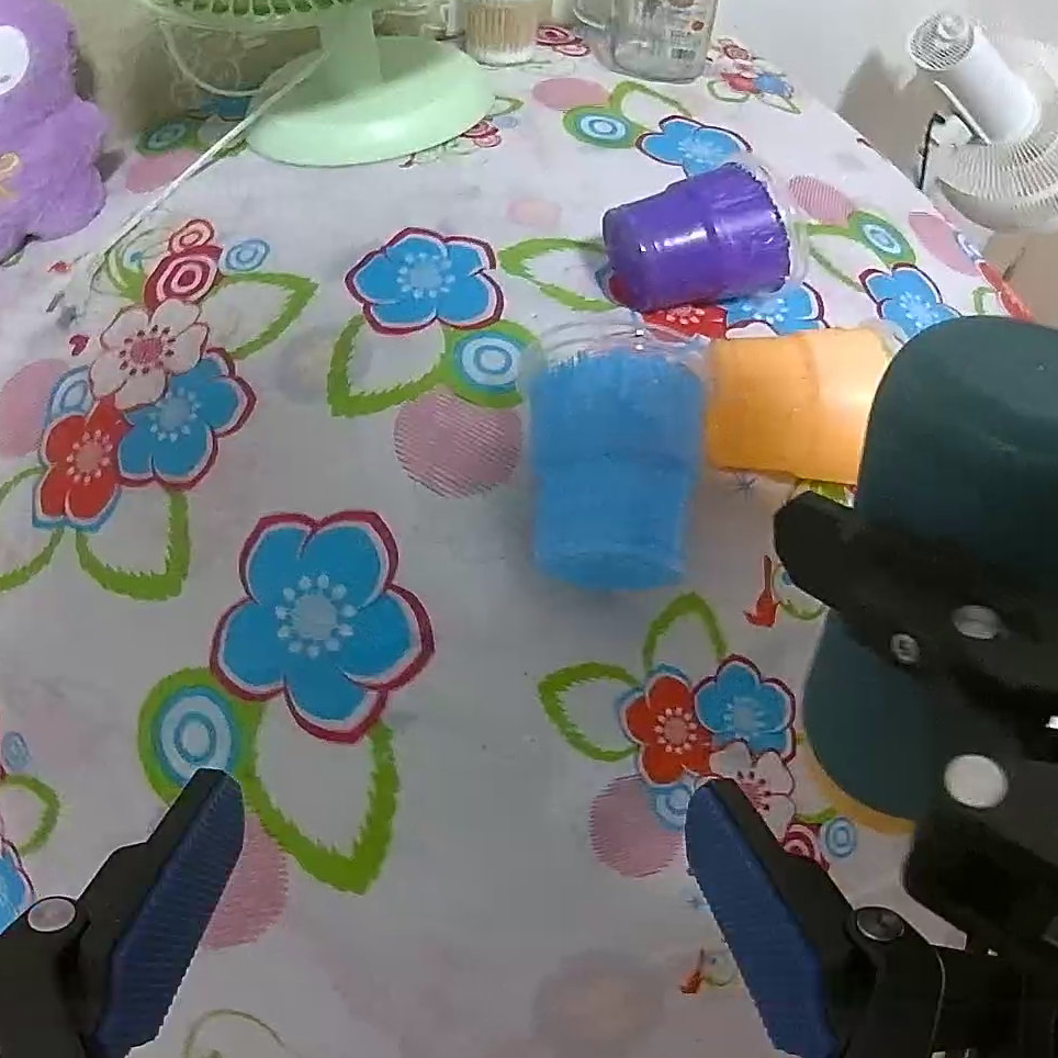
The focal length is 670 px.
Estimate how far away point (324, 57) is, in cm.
32.3
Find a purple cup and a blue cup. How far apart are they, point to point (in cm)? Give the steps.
Purple cup: pixel (712, 240), depth ≈ 25.7 cm
Blue cup: pixel (615, 398), depth ≈ 21.3 cm
Difference across the image ≈ 11.3 cm
Depth difference = 25.7 - 21.3 = 4.4 cm
Distance = √(difference across the image² + depth difference²) = √(11.3² + 4.4²) = 12.1 cm
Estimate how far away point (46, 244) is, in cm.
35.8
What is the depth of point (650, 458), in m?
0.21
